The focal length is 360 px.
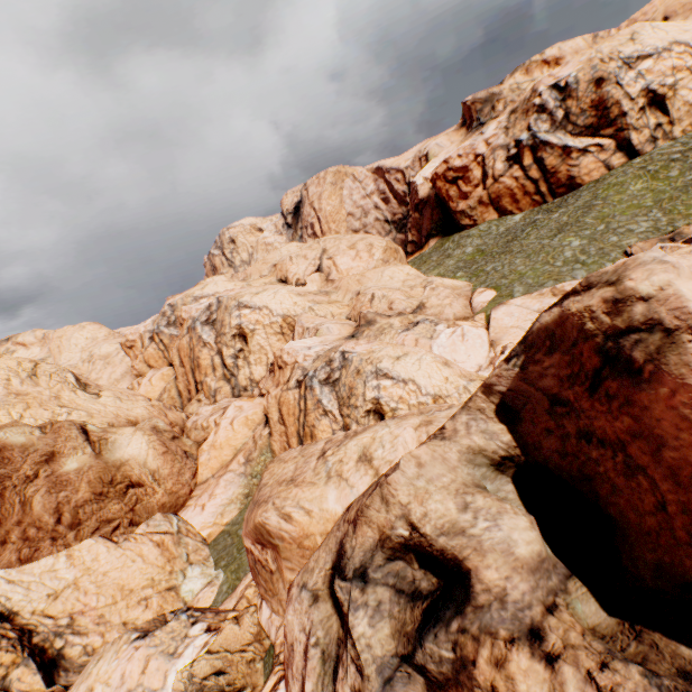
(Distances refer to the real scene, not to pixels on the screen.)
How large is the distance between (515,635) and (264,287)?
154ft

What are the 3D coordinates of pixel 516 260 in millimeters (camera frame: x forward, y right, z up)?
(38246, 18147, 9084)

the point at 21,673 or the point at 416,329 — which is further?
the point at 416,329

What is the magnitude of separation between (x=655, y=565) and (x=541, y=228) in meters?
46.2

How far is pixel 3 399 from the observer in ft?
88.3

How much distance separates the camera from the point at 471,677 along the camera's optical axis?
275 centimetres

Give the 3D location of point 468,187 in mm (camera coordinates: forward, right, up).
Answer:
(54863, 18650, 24166)

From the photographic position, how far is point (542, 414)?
145 inches

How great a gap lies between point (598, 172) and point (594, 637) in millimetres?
54582

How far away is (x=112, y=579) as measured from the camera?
19.7 metres

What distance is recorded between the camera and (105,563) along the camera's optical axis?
66.4 ft

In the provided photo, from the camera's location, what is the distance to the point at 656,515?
279 centimetres

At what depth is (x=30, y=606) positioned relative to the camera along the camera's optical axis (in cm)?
1717

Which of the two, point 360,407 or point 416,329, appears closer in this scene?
point 360,407

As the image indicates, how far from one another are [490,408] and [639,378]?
178cm

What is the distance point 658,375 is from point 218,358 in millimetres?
45558

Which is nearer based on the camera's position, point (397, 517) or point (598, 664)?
point (598, 664)

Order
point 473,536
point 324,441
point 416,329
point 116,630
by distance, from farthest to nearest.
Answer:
point 416,329 → point 116,630 → point 324,441 → point 473,536

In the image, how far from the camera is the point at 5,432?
2057cm

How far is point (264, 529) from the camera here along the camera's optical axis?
22.4 feet

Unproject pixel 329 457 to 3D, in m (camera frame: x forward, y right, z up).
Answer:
(7.28, -0.35, -2.25)

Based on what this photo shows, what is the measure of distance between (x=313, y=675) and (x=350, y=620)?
3.24 feet

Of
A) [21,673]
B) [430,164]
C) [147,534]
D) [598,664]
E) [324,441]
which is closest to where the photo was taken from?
[598,664]
